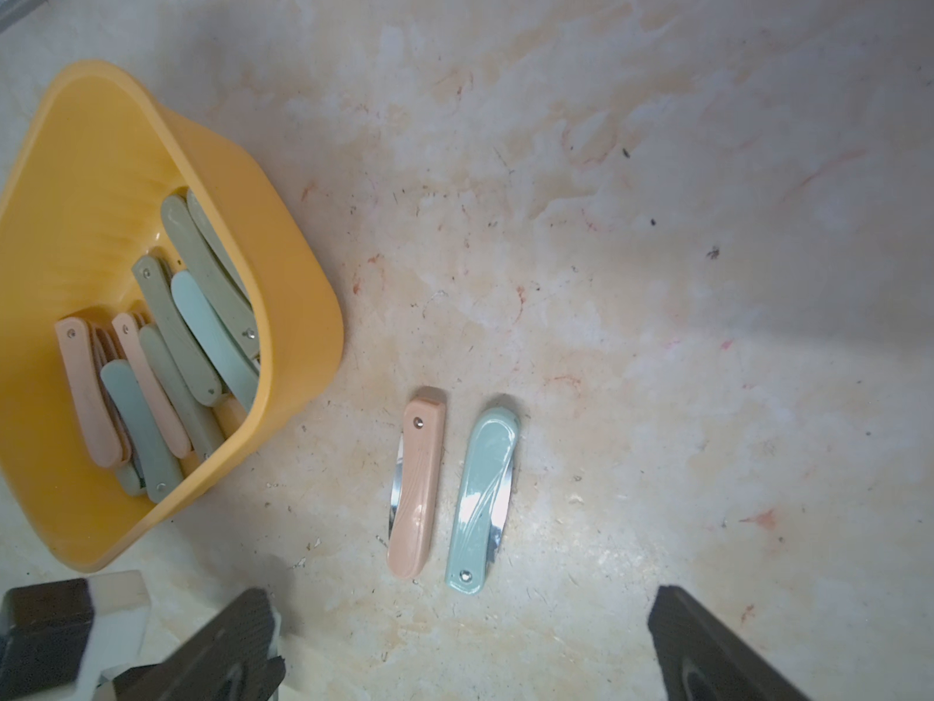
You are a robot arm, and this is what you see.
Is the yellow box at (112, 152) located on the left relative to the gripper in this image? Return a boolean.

true

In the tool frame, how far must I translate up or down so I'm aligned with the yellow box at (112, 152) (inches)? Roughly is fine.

up by 4 inches

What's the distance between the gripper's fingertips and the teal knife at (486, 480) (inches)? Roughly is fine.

4 inches

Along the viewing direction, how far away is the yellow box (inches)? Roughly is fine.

7 inches

